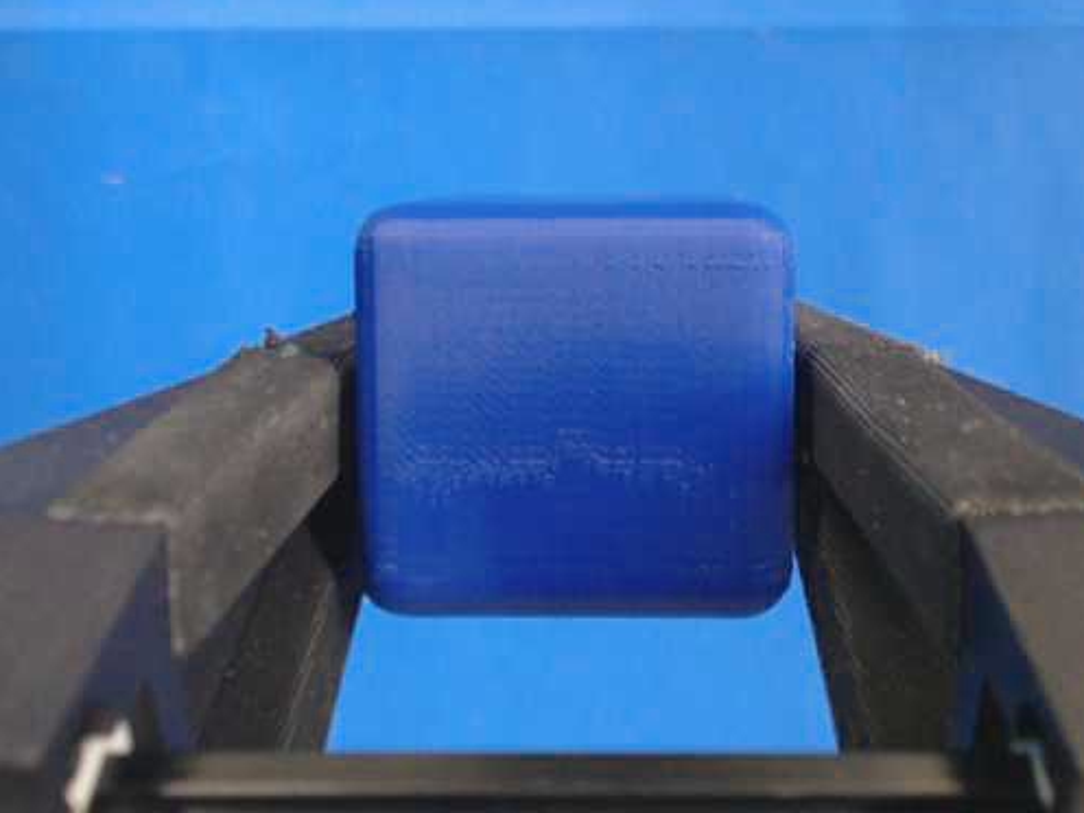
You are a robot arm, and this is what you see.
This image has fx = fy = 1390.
Could you tell me the width of the blue block, in cm?
=> That'd be about 3.8 centimeters.
